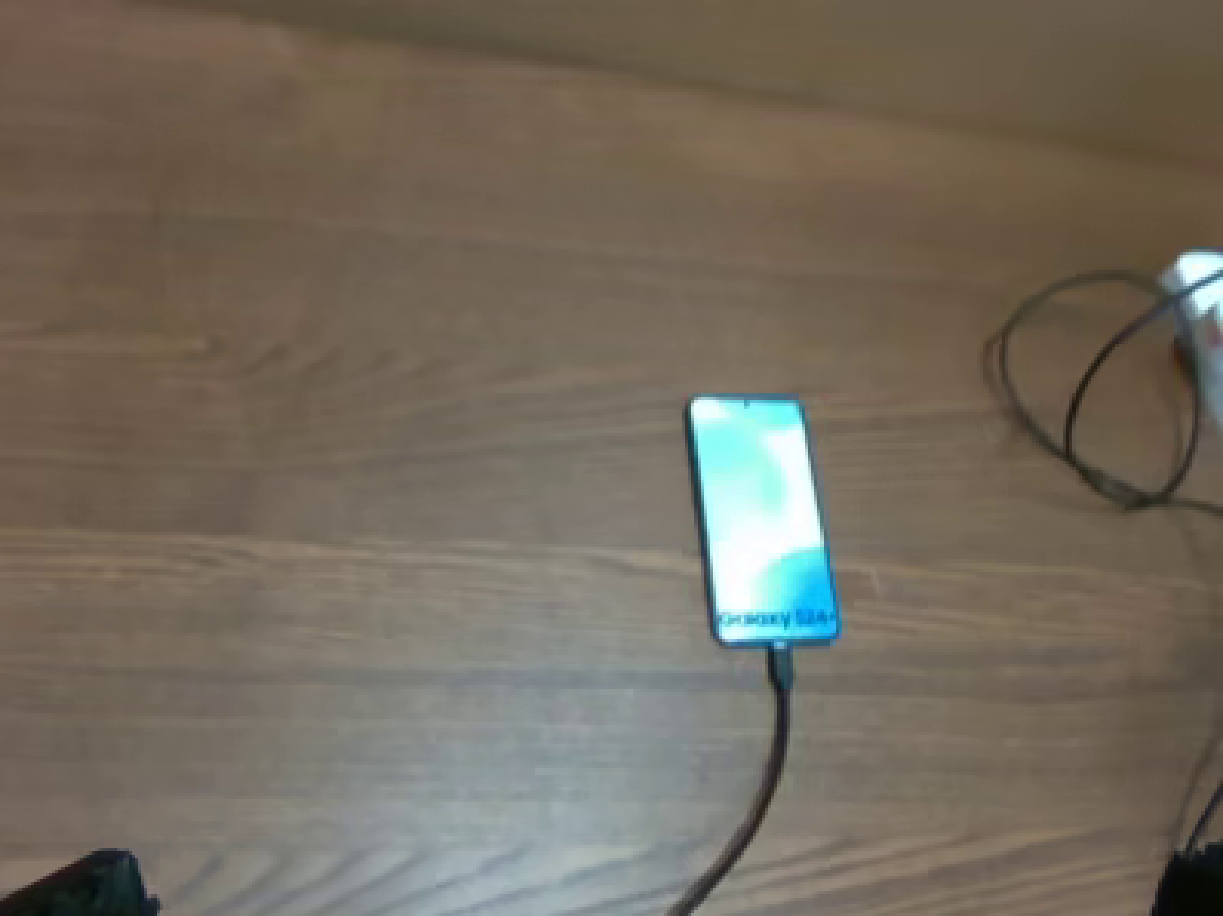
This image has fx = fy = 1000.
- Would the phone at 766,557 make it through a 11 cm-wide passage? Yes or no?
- yes
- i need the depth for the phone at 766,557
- 58.3 cm
